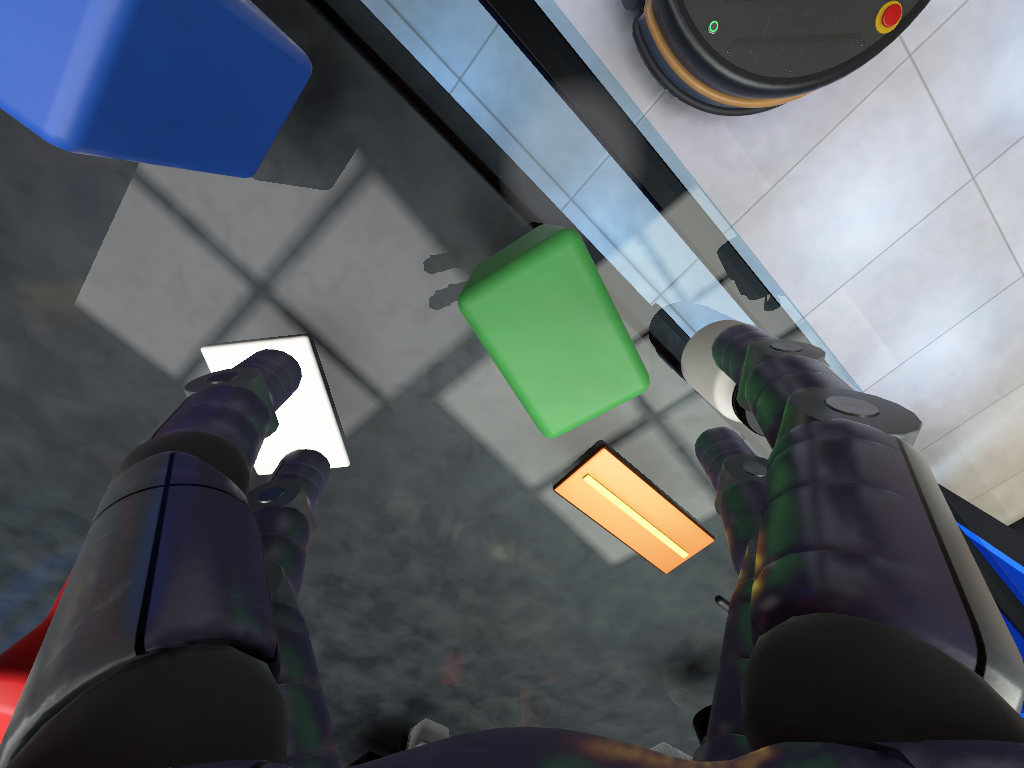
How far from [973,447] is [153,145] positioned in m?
2.32

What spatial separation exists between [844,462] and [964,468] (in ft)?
7.35

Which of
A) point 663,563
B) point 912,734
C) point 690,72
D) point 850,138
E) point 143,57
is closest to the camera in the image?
point 912,734

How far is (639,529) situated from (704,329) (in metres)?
0.22

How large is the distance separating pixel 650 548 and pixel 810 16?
101.1 centimetres

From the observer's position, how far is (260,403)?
0.11m

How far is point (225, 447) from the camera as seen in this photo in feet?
0.27

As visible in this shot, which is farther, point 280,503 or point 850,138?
point 850,138

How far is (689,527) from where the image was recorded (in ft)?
1.30

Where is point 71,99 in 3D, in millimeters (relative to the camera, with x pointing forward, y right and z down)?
(144, -167, -108)

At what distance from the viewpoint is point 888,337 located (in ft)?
4.11

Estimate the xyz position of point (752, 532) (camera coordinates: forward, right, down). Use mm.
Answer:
(108, 69, 42)

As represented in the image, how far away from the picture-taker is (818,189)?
1.07 metres

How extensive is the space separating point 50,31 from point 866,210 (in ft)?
5.16

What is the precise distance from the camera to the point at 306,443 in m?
0.35

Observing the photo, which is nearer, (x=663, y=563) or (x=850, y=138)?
(x=663, y=563)

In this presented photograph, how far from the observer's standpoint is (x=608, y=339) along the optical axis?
196 millimetres

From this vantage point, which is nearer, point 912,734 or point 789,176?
point 912,734

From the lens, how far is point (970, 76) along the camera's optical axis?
0.97m

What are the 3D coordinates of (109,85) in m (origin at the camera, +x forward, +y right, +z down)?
(0.148, -0.157, -0.116)

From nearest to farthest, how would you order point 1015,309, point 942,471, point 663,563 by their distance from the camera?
point 663,563, point 1015,309, point 942,471

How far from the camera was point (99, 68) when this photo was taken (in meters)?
0.14
